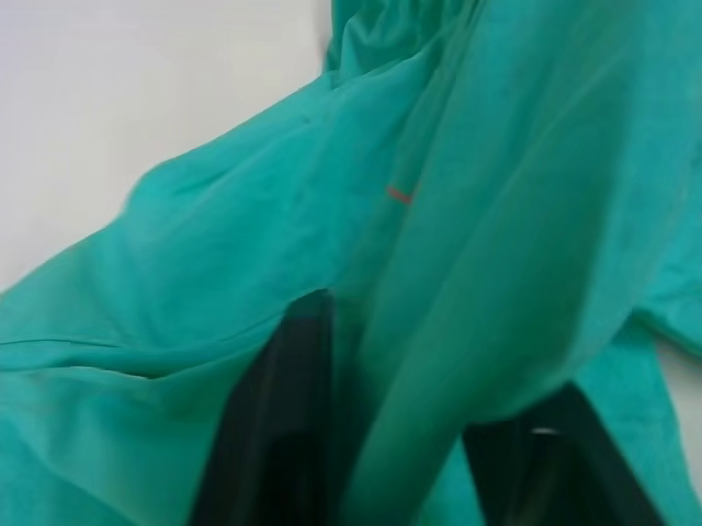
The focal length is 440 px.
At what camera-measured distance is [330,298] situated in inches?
3.11

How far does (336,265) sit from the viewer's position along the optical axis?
11.0cm

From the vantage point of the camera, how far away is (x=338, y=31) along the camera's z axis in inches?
7.39

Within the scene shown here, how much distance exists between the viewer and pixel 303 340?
72 millimetres

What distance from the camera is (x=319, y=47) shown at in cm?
20.1
